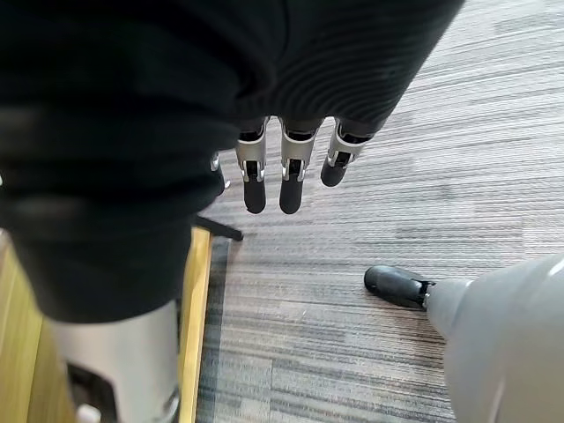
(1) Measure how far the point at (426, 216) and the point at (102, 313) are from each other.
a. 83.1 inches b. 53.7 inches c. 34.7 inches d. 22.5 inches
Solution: d. 22.5 inches
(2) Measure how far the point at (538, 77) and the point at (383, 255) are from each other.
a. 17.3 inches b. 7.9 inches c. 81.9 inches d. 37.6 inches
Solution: a. 17.3 inches
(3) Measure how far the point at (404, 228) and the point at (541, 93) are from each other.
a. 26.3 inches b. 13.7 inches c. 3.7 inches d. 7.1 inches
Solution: b. 13.7 inches
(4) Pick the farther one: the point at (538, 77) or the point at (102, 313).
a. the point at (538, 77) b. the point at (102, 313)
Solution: a. the point at (538, 77)
